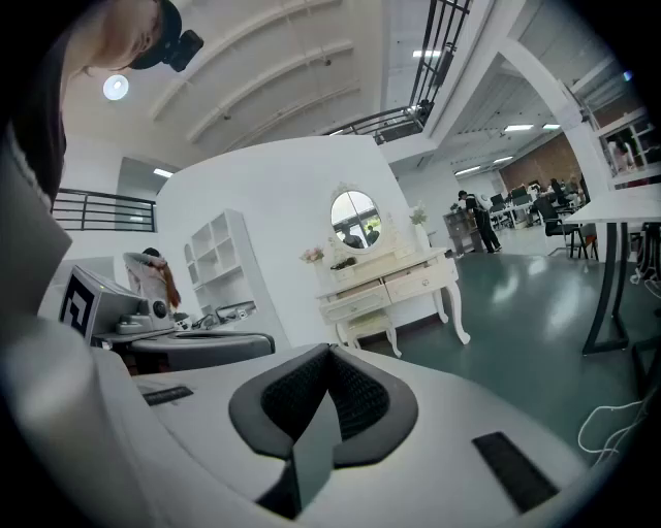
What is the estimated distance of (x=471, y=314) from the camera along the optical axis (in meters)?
1.18

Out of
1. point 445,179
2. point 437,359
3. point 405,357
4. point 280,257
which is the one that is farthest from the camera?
point 445,179

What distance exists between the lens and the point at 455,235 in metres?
3.61

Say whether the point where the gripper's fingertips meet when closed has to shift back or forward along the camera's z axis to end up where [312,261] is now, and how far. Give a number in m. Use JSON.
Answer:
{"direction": "forward", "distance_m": 0.995}

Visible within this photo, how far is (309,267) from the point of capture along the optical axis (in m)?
1.54

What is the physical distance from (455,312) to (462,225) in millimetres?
4034

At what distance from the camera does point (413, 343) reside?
3.895 feet

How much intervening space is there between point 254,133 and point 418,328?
20.743ft

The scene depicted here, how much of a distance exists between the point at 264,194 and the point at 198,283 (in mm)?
1345

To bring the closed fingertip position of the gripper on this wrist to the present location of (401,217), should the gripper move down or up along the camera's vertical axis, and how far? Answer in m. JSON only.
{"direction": "up", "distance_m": 0.475}

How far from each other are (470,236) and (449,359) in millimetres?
4299

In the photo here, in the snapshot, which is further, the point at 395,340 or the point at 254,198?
the point at 254,198

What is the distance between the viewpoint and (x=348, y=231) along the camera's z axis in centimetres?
143.4

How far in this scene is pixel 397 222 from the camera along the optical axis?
1328mm

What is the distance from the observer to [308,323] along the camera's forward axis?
1.59 meters

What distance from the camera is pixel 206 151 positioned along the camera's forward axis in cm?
342.4

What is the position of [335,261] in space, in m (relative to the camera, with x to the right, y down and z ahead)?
(0.042, -0.017, 1.463)

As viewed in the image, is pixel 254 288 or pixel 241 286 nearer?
pixel 254 288

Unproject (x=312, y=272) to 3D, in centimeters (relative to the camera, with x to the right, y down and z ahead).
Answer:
(-18.1, 9.6, 153.5)

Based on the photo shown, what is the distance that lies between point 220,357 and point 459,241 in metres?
5.12

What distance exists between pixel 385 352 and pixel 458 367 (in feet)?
2.02

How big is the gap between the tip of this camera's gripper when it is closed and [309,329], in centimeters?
164.2

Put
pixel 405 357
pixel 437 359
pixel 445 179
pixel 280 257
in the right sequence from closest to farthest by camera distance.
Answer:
pixel 437 359 < pixel 405 357 < pixel 280 257 < pixel 445 179

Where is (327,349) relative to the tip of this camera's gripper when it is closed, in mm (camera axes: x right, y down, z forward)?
(5, 6, -7)

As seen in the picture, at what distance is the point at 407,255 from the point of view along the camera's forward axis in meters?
1.20

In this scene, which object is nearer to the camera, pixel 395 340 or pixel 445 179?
pixel 395 340

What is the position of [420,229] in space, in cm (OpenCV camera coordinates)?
(67.9, -25.5, 106.6)
